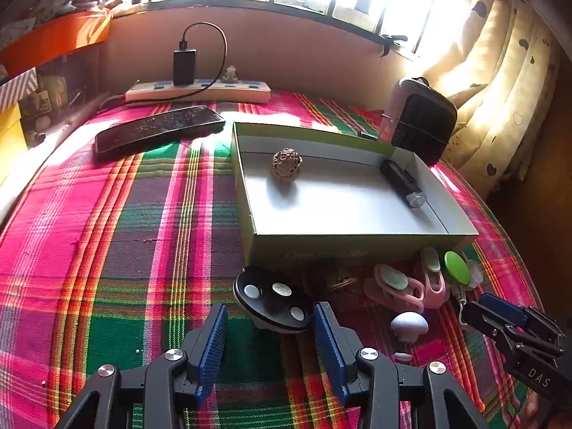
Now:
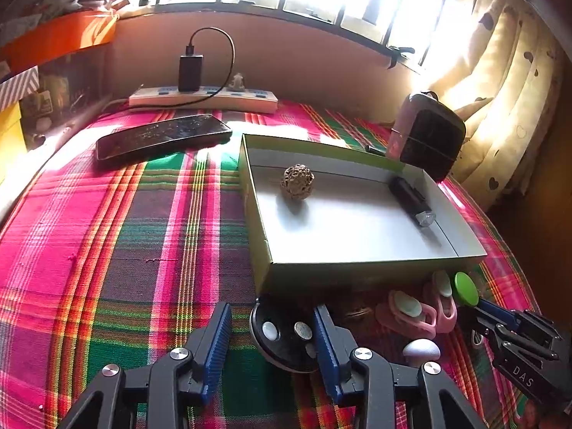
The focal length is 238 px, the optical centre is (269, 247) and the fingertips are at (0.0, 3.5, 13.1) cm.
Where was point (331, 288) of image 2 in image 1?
[317, 260]
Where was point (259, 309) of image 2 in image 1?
[242, 274]
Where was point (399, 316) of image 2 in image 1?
[386, 289]
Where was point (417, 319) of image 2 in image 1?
[404, 292]
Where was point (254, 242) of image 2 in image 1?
[242, 219]
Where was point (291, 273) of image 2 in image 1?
[275, 243]
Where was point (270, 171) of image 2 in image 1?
[260, 157]
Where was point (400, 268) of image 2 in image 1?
[386, 242]
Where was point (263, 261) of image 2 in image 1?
[248, 234]
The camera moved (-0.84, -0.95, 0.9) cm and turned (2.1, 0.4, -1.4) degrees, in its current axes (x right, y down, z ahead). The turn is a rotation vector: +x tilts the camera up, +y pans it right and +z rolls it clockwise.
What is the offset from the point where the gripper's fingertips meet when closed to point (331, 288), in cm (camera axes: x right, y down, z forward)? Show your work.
Same point in image 1: (317, 260)
Lens distortion: small
With the camera's turn undone = (317, 260) rotated by (-2.1, -0.4, 1.4) degrees = (315, 270)
Parallax in y = 270 - 288 = -18 px
Pixels from centre = 270 - 247 = 23 px
Depth = (focal length · move down - pixels from centre · move ahead) / parallax = (238 · (-0.95) - 23 · 0.9) / (-18) = (-226.1 - 20.7) / (-18) = -246.8 / (-18) = 13.7 cm
Right of the camera = (x - centre x) · depth / focal length = (331 - 269) · 13.7 / 238 = 3.6 cm
Down from the camera = (y - centre y) · depth / focal length = (288 - 247) · 13.7 / 238 = 2.4 cm
From the fingertips = (right, down, depth) - fingertips = (3.6, 2.4, 13.7) - (0.0, 3.5, 13.1) = (3.6, -1.1, 0.6) cm
Between the fingers? maybe
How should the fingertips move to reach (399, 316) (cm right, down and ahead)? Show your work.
Same point in image 1: (386, 289)
Lens distortion: too large to triangulate
Estimated depth ≈ 12.5 cm
Right of the camera ≈ 7.9 cm
Down from the camera ≈ 4.1 cm
From the fingertips = (right, down, depth) - fingertips = (7.9, 4.1, 12.5) - (0.0, 3.5, 13.1) = (7.9, 0.6, -0.6) cm
Between the fingers? no
